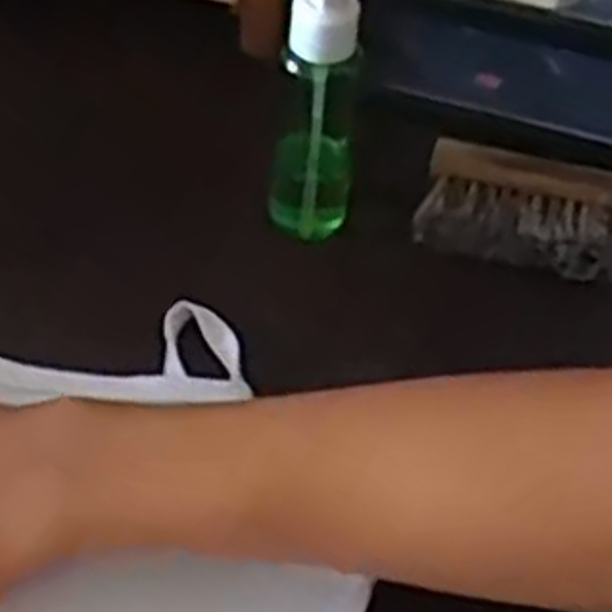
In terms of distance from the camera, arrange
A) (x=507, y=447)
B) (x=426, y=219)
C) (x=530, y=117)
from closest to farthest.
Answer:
(x=507, y=447) → (x=426, y=219) → (x=530, y=117)

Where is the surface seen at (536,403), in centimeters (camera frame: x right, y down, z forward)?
(7.4, 3.2, 39.1)

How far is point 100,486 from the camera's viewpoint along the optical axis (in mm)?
397

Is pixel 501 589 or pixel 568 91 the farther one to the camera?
pixel 568 91

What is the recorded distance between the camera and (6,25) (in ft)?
1.981

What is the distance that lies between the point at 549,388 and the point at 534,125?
23.6cm

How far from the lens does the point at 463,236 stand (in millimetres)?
548

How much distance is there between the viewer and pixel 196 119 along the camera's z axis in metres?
0.564

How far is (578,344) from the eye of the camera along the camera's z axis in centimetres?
56.1

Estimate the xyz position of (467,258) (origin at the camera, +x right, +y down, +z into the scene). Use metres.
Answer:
(0.073, -0.022, 0.555)

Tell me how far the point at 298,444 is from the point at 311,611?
0.066 meters

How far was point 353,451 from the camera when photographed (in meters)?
0.396

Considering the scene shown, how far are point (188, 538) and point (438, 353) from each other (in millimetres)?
207

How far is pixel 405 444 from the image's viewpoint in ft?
1.292

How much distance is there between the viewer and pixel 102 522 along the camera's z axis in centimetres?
39.8

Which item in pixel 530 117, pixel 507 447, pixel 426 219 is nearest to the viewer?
pixel 507 447

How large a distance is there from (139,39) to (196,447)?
0.279 m

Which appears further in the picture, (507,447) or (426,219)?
(426,219)

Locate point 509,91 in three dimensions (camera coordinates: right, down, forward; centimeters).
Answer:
(10.0, -10.7, 60.3)

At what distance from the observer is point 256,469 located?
399mm

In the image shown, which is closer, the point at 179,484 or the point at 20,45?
the point at 179,484

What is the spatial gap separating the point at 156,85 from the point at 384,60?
0.113m

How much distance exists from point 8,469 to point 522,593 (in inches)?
6.97
